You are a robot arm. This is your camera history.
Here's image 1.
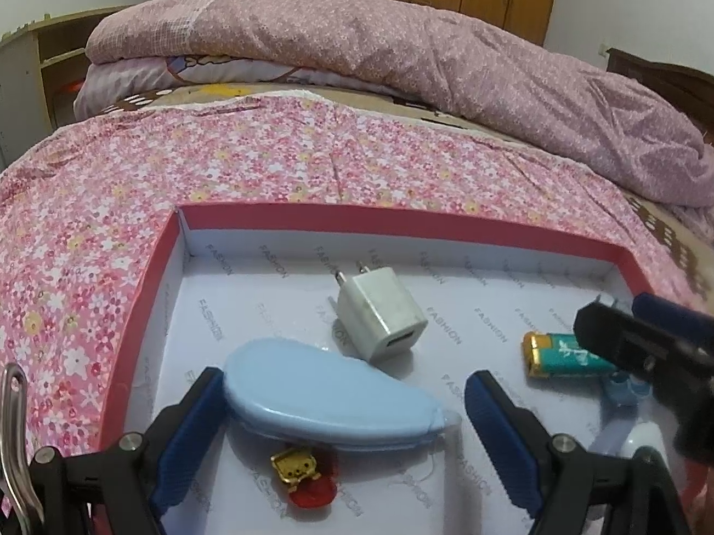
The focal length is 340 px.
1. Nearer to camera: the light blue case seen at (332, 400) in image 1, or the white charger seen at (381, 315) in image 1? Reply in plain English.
the light blue case
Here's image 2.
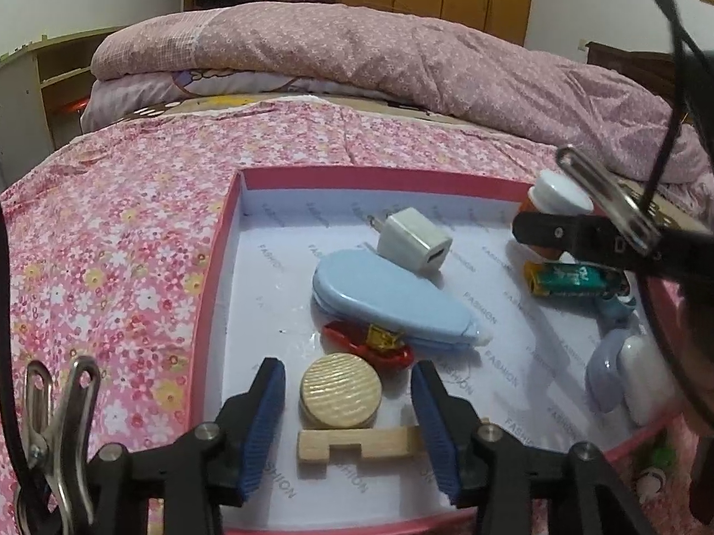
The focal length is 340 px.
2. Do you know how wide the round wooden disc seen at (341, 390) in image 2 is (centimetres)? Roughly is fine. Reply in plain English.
The round wooden disc seen at (341, 390) in image 2: about 3 cm.
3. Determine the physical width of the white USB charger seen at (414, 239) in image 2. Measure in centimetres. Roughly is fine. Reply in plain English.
I'd estimate 4 cm.
